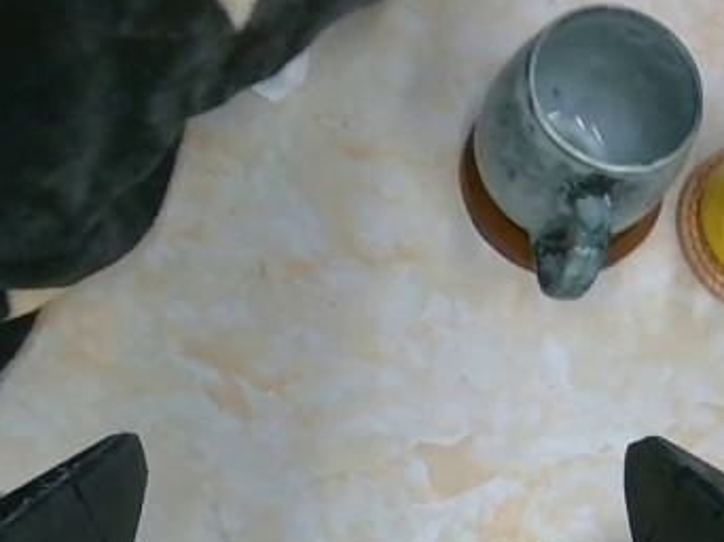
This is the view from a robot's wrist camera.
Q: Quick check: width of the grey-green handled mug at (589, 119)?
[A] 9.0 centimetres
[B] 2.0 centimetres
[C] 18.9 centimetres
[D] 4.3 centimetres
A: A
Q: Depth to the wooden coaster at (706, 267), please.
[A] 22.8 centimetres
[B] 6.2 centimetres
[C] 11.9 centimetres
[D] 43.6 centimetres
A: D
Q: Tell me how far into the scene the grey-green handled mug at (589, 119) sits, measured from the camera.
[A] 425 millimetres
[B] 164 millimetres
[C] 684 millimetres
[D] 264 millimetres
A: A
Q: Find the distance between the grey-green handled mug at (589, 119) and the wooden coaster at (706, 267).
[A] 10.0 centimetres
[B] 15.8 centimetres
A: A
